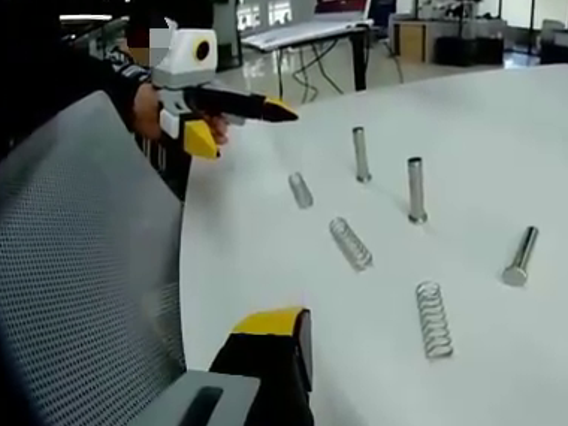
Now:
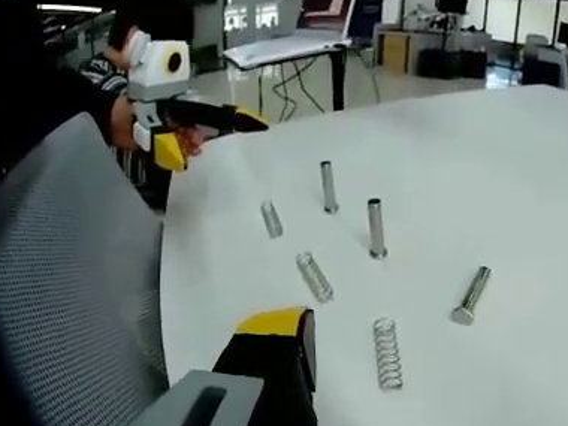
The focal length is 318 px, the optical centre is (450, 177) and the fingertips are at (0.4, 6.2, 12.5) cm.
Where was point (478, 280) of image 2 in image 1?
[528, 240]
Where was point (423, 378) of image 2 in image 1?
[473, 345]
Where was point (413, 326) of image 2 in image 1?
[460, 289]
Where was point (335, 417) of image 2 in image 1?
[369, 393]
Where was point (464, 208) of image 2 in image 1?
[502, 173]
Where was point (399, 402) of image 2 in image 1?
[446, 372]
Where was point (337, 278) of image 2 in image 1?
[374, 244]
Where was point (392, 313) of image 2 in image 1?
[436, 276]
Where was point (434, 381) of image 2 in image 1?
[484, 347]
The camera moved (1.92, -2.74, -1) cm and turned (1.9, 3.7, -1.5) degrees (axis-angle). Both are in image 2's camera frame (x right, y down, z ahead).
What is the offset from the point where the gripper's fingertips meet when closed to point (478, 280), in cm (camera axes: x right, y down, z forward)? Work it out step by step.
Same point in image 1: (528, 240)
Lens distortion: too large to triangulate
Depth by eye: about 26.3 cm
Right of the camera: about 2.4 cm
Down from the camera: about 8.9 cm
Offset = (right, down, depth) - fingertips = (2.4, 8.9, 26.3) - (0.4, 6.2, 12.5) = (2.0, 2.7, 13.8) cm
Would the fingertips close on that exact spot? no
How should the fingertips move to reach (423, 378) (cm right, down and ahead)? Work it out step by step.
Same point in image 1: (473, 345)
Lens distortion: too large to triangulate
Depth by eye: about 18.0 cm
Right of the camera: about -1.8 cm
Down from the camera: about 13.4 cm
Offset = (right, down, depth) - fingertips = (-1.8, 13.4, 18.0) - (0.4, 6.2, 12.5) = (-2.2, 7.2, 5.5) cm
Would the fingertips close on that exact spot? no
